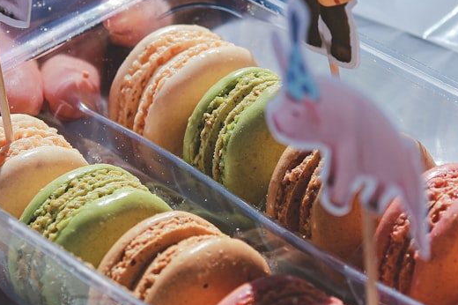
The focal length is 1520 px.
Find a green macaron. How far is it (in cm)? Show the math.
Position in the image: (77, 232)
Edges: (26, 301), (123, 170)
Span in the image = √((123 - 26)² + (301 - 170)²) = 163 px
Physical span ≈ 4.3 cm
Distance from the camera = focal length · physical span / span in the image = 1520 · 4.3 / 163 = 40.1 cm
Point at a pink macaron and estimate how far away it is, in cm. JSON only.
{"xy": [451, 235], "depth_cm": 38.2}
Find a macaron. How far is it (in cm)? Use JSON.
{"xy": [166, 285], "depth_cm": 37.7}
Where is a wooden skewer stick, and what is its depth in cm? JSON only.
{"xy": [371, 286], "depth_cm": 34.6}
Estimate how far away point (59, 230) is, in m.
0.405
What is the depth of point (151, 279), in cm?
38.3
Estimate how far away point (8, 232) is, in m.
0.401
